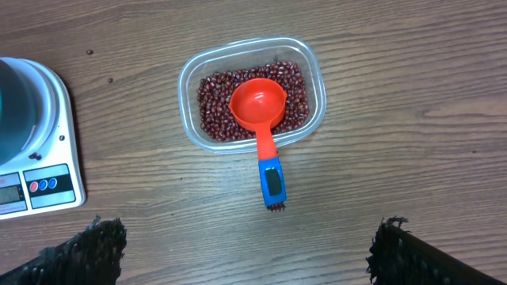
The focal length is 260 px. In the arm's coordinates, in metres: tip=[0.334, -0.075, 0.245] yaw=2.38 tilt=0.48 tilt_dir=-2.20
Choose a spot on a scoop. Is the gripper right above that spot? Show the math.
Scoop: pixel (259, 96)
Where the gripper would land: (263, 183)
Error right in the image ≈ -0.006 m
Error up in the image ≈ 0.101 m
Image right, in the arm's axes = (cos(yaw), sin(yaw)) = (cos(2.38), sin(2.38)) = (-0.724, 0.690)
Image up, in the arm's axes = (-sin(yaw), cos(yaw)) = (-0.690, -0.724)
Move = error right × image right + error up × image up = -0.006 × (-0.724, 0.690) + 0.101 × (-0.690, -0.724) = (-0.065, -0.077) m
New position = tip + move = (0.334, -0.075) + (-0.065, -0.077) = (0.269, -0.152) m
Distance to move = √((-0.065)² + (-0.077)²) = 0.101 m
Lined up (within 0.02 m)? 0.101 ≥ 0.02, so no
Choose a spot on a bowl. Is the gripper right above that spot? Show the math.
Bowl: pixel (242, 55)
Where the gripper would land: (263, 183)
Error right in the image ≈ -0.025 m
Error up in the image ≈ 0.141 m
Image right, in the arm's axes = (cos(yaw), sin(yaw)) = (cos(2.38), sin(2.38)) = (-0.724, 0.690)
Image up, in the arm's axes = (-sin(yaw), cos(yaw)) = (-0.690, -0.724)
Move = error right × image right + error up × image up = -0.025 × (-0.724, 0.690) + 0.141 × (-0.690, -0.724) = (-0.079, -0.119) m
New position = tip + move = (0.334, -0.075) + (-0.079, -0.119) = (0.255, -0.194) m
Distance to move = √((-0.079)² + (-0.119)²) = 0.143 m
Lined up (within 0.02 m)? 0.143 ≥ 0.02, so no
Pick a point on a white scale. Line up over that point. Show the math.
White scale: pixel (41, 182)
Where the gripper would land: (263, 183)
Error right in the image ≈ -0.311 m
Error up in the image ≈ -0.012 m
Image right, in the arm's axes = (cos(yaw), sin(yaw)) = (cos(2.38), sin(2.38)) = (-0.724, 0.690)
Image up, in the arm's axes = (-sin(yaw), cos(yaw)) = (-0.690, -0.724)
Move = error right × image right + error up × image up = -0.311 × (-0.724, 0.690) + (-0.012) × (-0.690, -0.724) = (0.233, -0.206) m
New position = tip + move = (0.334, -0.075) + (0.233, -0.206) = (0.567, -0.281) m
Distance to move = √(0.233² + (-0.206)²) = 0.311 m
Already lined up (within 0.02 m)? 0.311 ≥ 0.02, so no
